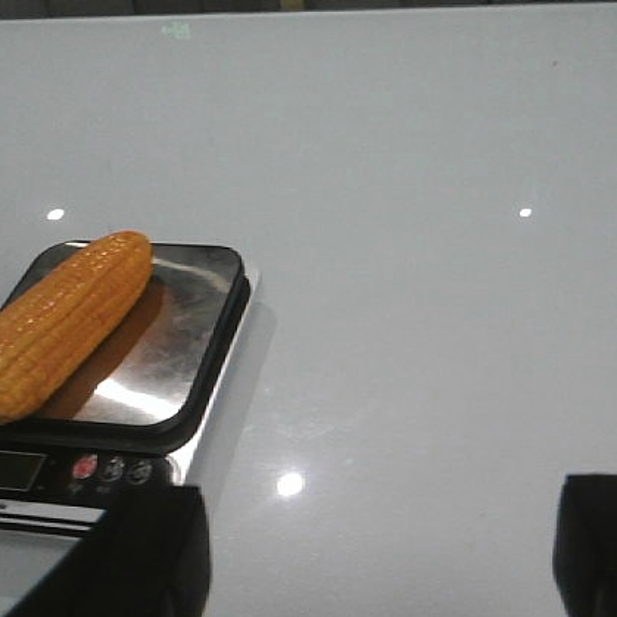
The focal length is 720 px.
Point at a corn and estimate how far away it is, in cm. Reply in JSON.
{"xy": [18, 360], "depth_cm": 35.0}
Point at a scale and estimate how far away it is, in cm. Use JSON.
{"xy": [122, 427], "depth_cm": 36.3}
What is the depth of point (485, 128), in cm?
58.8
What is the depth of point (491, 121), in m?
0.596
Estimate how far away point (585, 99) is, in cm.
60.4
